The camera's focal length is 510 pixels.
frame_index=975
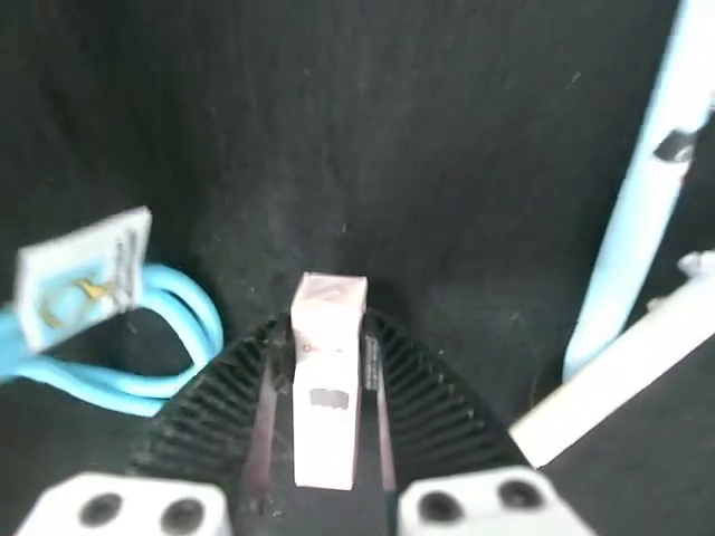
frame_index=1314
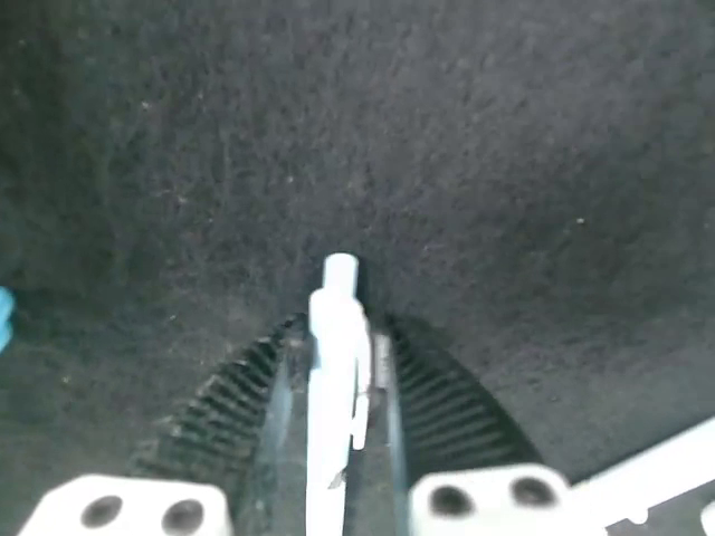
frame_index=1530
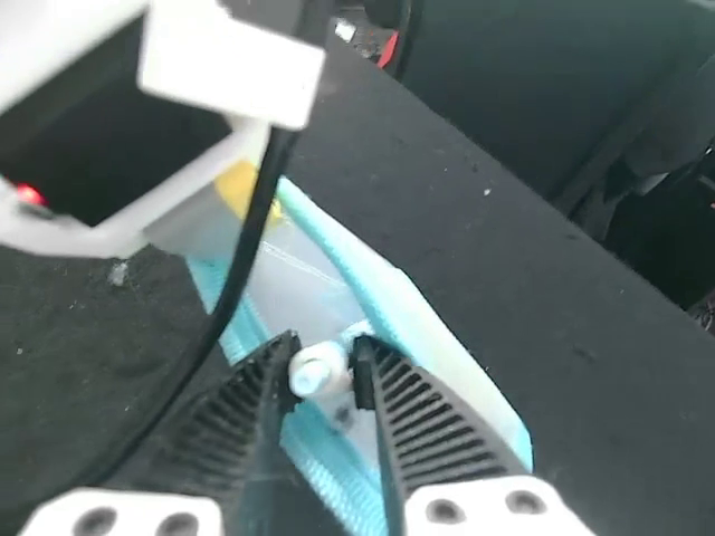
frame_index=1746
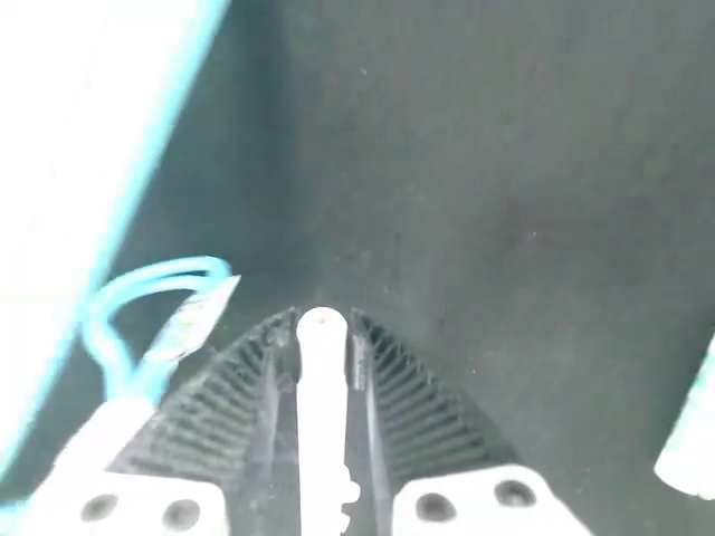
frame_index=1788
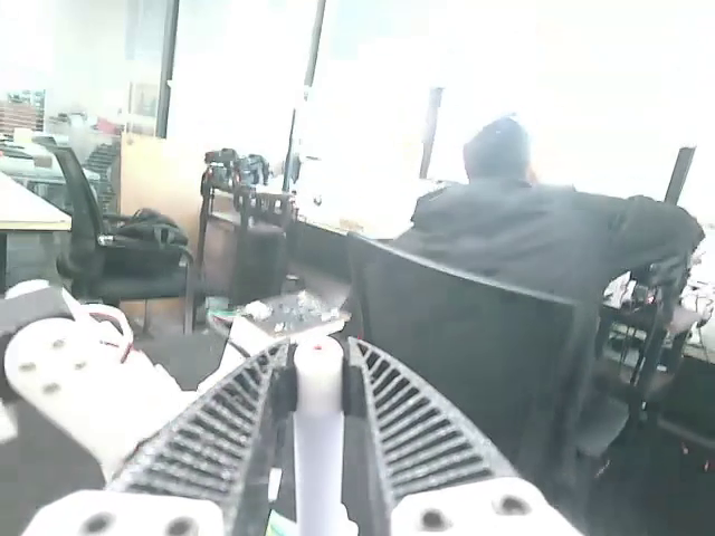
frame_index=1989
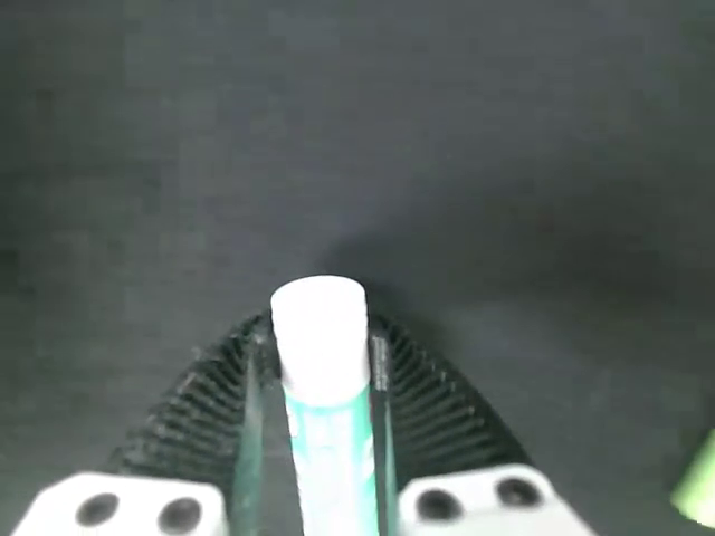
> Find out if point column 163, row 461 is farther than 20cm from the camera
no
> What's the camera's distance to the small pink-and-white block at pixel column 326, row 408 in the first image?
approx. 13.1cm
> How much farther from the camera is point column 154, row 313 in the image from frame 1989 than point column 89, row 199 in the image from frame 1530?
5.8cm
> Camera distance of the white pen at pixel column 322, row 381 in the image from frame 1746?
approx. 12.8cm
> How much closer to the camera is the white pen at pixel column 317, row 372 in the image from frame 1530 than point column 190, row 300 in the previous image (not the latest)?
188.2cm
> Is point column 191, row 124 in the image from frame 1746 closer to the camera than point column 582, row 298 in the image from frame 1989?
no
